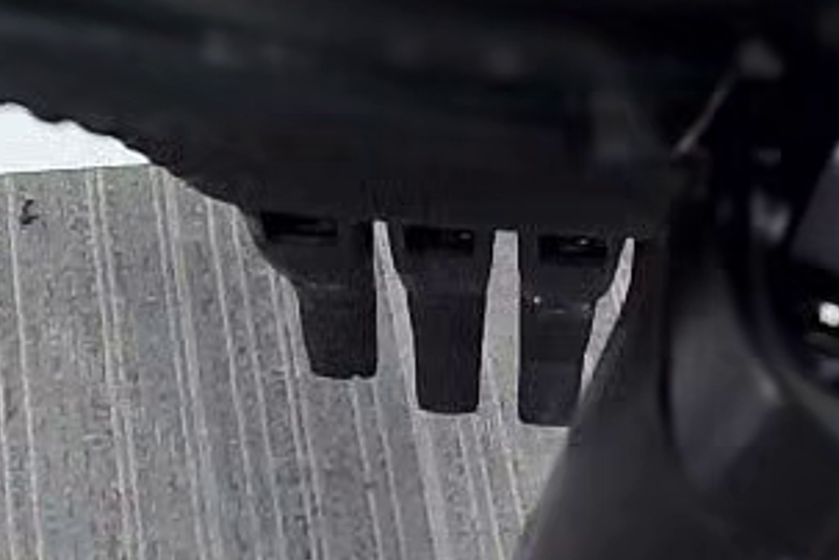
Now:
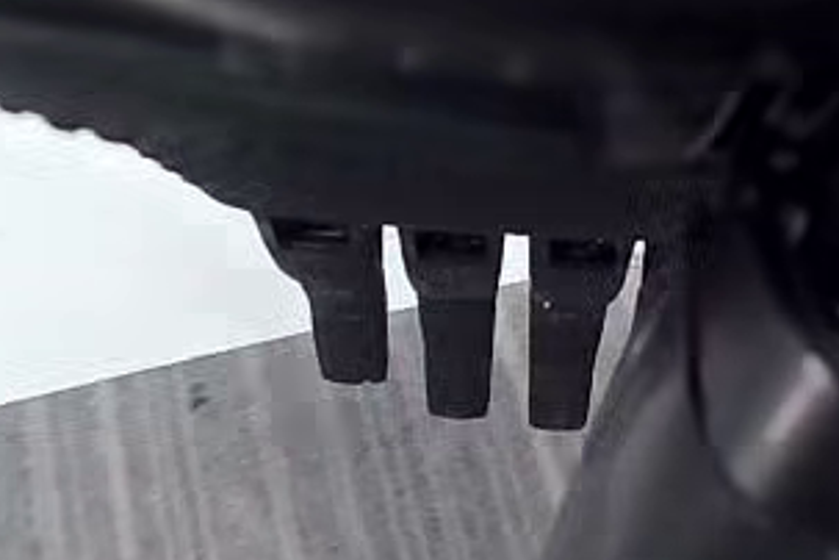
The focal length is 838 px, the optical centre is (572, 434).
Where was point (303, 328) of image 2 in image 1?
hidden
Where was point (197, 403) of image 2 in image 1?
[27, 220]
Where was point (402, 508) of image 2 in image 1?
[247, 367]
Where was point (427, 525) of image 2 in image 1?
[271, 388]
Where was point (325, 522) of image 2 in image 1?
[160, 369]
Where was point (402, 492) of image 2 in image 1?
[249, 350]
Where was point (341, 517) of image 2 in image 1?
[179, 366]
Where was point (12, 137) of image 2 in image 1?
out of view
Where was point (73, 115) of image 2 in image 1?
on the gripper
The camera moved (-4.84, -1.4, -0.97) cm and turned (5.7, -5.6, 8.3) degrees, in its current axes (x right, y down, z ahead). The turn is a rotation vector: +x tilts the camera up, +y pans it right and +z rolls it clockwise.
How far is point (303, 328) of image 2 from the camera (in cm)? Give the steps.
Same point in image 1: hidden, so can't triangulate
Depth by eye ≈ 71.9 cm
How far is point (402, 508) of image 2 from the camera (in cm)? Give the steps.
Same point in image 1: (247, 367)
Lens distortion: small
Corrected for the turn = (247, 367) rotated by (-5.7, 5.6, -8.3) degrees = (338, 491)
Shift in x = 338 - 402 = -64 px
Pixels from centre = 338 - 572 = -234 px
Depth = (focal length · move right - pixels from centre · move ahead) / shift = (838 · (-4.84) - (-234) · (-0.97)) / (-64) = (-4055.92 - 226.98) / (-64) = -4282.9 / (-64) = 66.9 cm
